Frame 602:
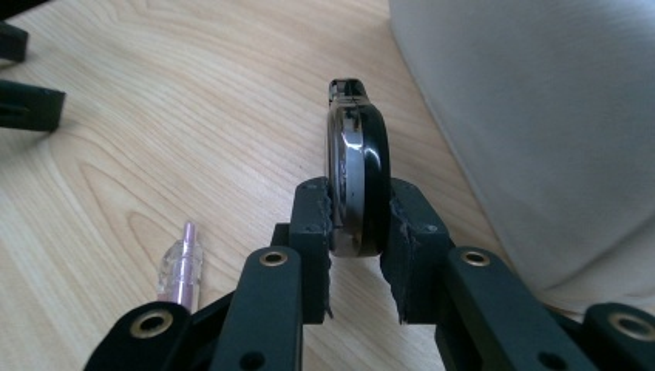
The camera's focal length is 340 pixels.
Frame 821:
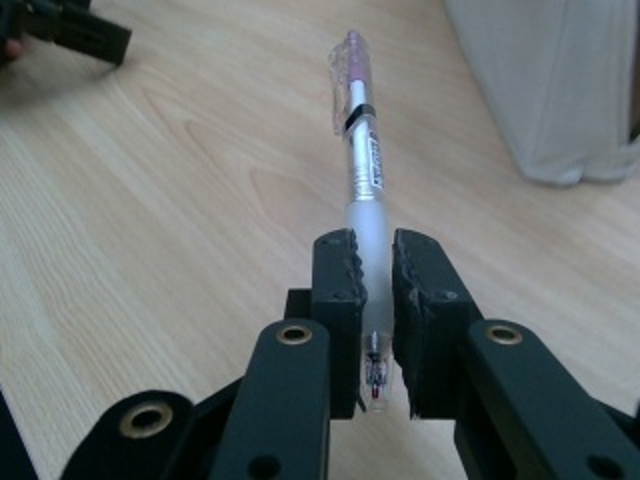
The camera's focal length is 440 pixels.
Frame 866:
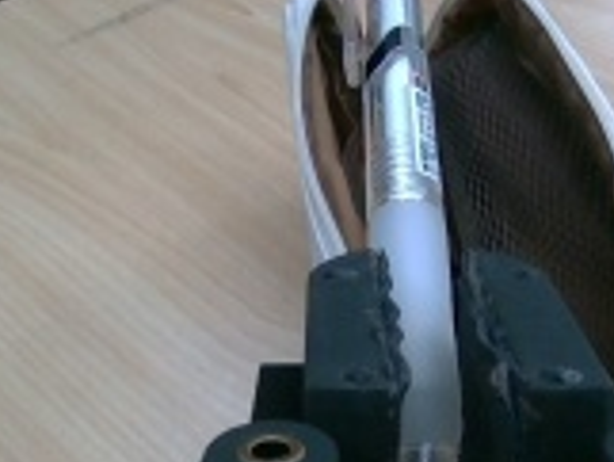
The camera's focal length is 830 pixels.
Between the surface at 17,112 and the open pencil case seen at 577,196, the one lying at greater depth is the surface at 17,112.
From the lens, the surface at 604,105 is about 21.3 centimeters away.
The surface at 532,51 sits 25.7 centimeters from the camera.
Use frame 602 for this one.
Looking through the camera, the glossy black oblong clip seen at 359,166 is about 8.7 centimeters away.
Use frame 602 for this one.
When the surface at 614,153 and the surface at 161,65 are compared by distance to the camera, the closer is the surface at 614,153.
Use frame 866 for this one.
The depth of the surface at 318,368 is 7.8 centimeters.
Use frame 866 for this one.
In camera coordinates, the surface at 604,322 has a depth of 21.1 centimeters.
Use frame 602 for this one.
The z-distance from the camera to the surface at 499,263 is 6.9 centimeters.
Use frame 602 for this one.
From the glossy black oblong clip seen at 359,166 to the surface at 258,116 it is 11.5 centimeters.
